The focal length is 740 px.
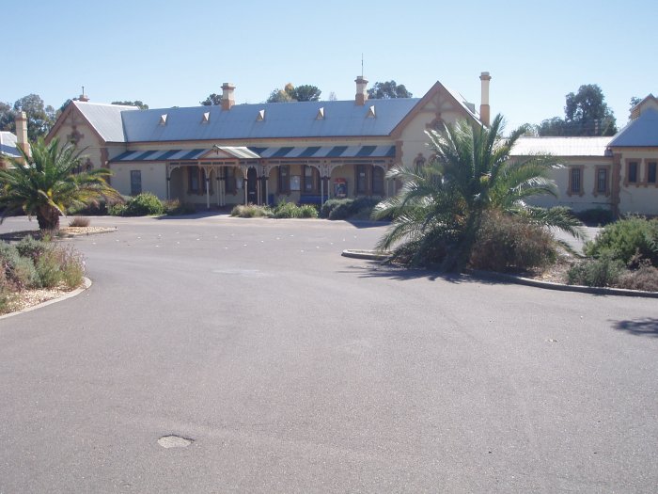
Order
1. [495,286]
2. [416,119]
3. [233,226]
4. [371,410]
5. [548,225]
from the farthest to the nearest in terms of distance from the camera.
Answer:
[416,119] → [233,226] → [548,225] → [495,286] → [371,410]

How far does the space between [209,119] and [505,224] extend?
3406cm

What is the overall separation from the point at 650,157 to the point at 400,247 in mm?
22889

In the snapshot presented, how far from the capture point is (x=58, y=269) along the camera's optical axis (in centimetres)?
1432

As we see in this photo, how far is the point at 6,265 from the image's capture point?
42.9 ft

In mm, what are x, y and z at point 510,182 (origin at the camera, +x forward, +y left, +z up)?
(18234, -4500, 1605)

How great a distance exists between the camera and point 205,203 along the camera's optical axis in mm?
46969

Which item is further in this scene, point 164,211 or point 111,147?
point 111,147

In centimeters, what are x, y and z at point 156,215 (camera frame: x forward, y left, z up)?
(4000, 936, 168)

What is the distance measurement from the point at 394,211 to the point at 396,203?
26 centimetres

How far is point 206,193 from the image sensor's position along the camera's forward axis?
47.0m

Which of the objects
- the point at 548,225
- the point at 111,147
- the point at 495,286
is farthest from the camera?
the point at 111,147

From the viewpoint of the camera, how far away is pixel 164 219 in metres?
37.8

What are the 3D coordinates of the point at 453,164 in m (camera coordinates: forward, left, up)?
(18.78, -3.17, 2.11)

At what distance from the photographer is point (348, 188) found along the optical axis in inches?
1695

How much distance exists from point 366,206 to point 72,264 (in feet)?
74.6

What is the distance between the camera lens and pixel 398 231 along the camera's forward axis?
752 inches

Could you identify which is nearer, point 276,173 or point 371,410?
point 371,410

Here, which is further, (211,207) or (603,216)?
(211,207)

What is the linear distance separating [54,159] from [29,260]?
15.5 metres

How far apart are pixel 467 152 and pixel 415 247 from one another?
8.96 ft

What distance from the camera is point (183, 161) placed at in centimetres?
4472

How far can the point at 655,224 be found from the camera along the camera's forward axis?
16.5 meters
